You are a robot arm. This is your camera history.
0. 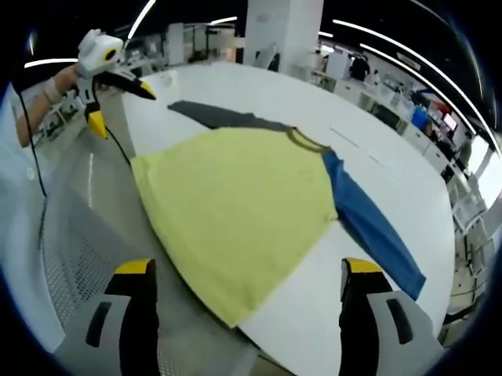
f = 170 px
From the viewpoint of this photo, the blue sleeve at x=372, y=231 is 25.1 cm away.
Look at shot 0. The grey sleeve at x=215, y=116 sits 48.2 cm from the camera.
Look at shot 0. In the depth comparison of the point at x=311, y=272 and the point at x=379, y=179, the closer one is the point at x=311, y=272.
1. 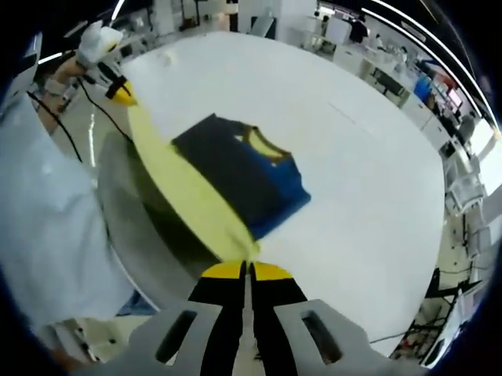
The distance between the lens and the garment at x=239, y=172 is 36.4 cm.
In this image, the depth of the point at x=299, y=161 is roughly 38.8 cm.
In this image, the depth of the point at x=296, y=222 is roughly 32.1 cm.
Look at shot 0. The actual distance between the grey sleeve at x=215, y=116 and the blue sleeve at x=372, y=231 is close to 52.0 cm.
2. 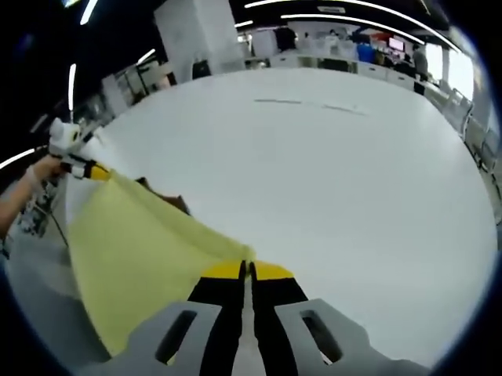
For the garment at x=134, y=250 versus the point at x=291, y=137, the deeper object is the point at x=291, y=137.
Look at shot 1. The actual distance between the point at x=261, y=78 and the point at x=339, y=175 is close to 50.9 cm.
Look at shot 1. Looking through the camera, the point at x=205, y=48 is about 83.3 cm away.
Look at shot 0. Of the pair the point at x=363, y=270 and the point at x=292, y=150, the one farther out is the point at x=292, y=150.
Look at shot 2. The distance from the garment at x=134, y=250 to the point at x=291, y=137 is 27.6 cm.
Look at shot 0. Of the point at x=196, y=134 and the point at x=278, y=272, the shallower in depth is the point at x=278, y=272.
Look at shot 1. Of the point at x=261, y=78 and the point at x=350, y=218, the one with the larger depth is the point at x=261, y=78.
